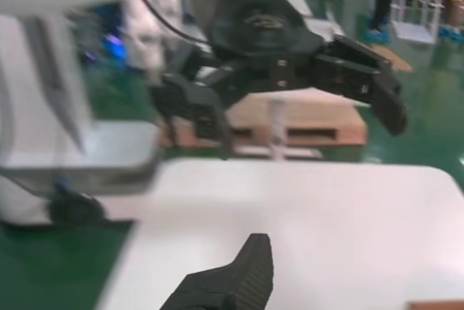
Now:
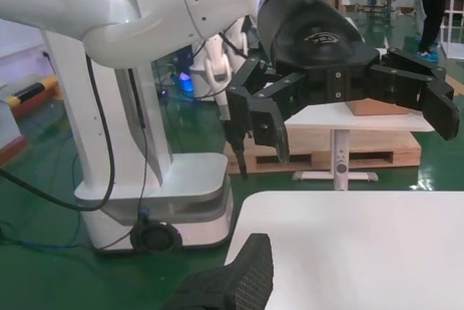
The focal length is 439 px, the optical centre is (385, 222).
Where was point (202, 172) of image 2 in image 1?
[129, 141]
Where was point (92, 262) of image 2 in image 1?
[0, 237]
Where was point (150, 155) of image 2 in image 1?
[68, 120]
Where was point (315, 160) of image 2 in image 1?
[253, 135]
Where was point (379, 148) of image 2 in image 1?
[322, 125]
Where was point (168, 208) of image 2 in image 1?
[89, 179]
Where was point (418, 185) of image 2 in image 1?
[362, 162]
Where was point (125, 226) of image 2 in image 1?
[38, 197]
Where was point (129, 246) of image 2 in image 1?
[45, 220]
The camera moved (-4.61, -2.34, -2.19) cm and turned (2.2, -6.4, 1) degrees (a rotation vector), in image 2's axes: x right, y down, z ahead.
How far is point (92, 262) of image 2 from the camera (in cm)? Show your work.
Same point in image 1: (0, 237)
Lens distortion: too large to triangulate
Depth ≈ 186.0 cm
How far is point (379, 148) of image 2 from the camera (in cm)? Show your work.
Same point in image 1: (322, 125)
Lens distortion: small
With the camera's turn undone = (322, 125) rotated by (-2.2, 6.4, -1) degrees = (370, 144)
Parallax in x = 370 − 379 = -9 px, too small to triangulate
Depth ≈ 268.3 cm
